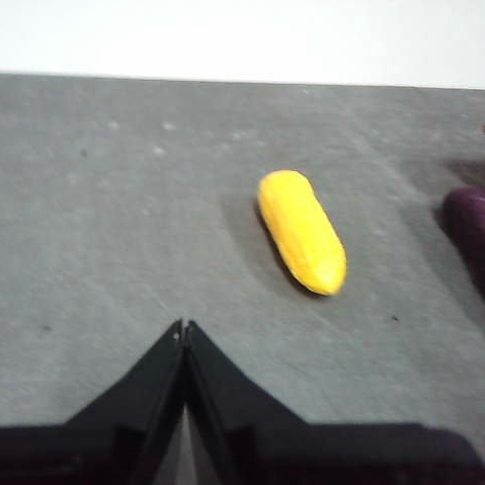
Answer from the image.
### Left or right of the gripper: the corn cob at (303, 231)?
Right

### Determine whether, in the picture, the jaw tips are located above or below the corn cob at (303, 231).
Below

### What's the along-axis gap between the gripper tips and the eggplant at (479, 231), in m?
0.21 m

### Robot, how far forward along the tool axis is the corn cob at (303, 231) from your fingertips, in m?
0.18 m

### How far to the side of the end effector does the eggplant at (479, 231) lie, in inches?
9 in right

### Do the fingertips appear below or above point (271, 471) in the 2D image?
Above

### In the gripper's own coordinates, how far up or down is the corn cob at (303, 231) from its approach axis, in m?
0.03 m down

